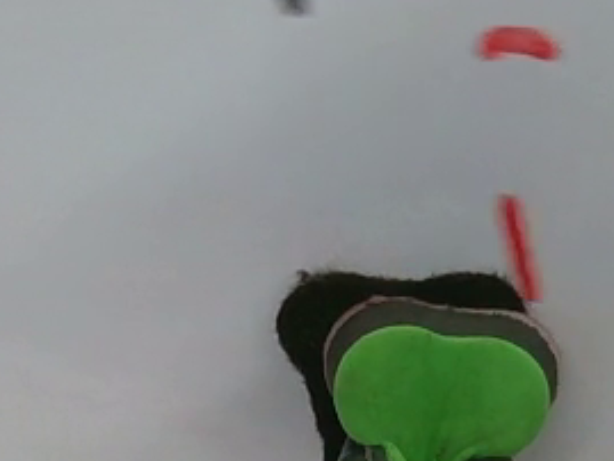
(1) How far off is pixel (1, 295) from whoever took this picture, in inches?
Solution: About 5.5 inches
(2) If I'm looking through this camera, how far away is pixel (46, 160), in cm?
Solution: About 12.6 centimeters
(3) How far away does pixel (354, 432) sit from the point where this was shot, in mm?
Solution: About 129 millimeters
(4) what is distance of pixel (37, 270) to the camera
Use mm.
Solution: About 137 millimeters
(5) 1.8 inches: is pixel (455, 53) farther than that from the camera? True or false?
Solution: True
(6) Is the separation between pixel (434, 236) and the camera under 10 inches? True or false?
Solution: True
